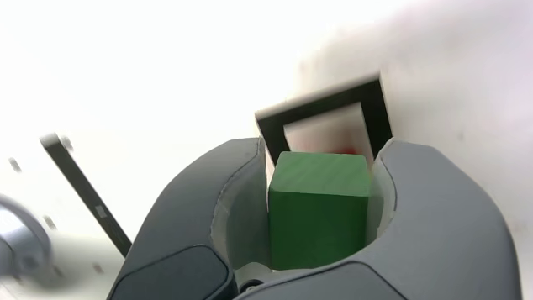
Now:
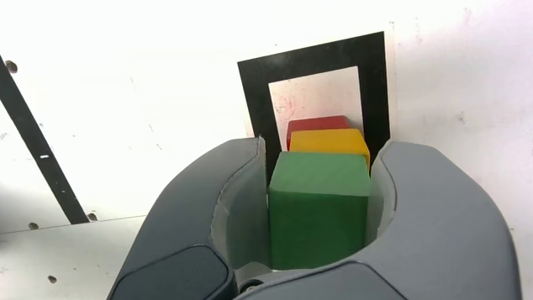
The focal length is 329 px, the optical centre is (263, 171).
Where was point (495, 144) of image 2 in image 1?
[497, 154]
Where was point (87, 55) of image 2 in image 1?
[126, 123]
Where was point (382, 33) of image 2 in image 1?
[378, 77]
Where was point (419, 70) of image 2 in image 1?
[417, 100]
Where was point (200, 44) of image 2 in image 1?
[220, 103]
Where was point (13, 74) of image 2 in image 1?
[66, 146]
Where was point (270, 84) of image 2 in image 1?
[284, 125]
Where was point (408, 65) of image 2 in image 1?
[406, 97]
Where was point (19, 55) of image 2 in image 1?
[70, 130]
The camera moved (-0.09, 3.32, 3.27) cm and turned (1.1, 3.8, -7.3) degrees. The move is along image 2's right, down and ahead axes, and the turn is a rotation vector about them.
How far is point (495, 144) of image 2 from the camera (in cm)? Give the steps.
Same point in image 1: (497, 154)
Lens distortion: small
Without the rotation = (497, 154) rotated by (-1.1, -3.8, 7.3) degrees = (465, 188)
Shift in y = 188 - 144 = 44 px
Pixels from centre = 188 - 171 = 17 px
Depth = (focal length * move down - pixels from centre * move ahead) / shift = (329 * 3.32 - 17 * 3.27) / 44 = (1092.28 - 55.59) / 44 = 1036.69 / 44 = 23.6 cm
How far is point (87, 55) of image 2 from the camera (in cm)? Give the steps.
Same point in image 1: (126, 123)
Lens distortion: small
Without the rotation = (126, 123) rotated by (-1.1, -3.8, 7.3) degrees = (107, 109)
Shift in y = 109 - 55 = 54 px
Pixels from centre = 109 - 171 = -62 px
Depth = (focal length * move down - pixels from centre * move ahead) / shift = (329 * 3.32 - (-62) * 3.27) / 54 = (1092.28 - (-202.74)) / 54 = 1295.02 / 54 = 24.0 cm
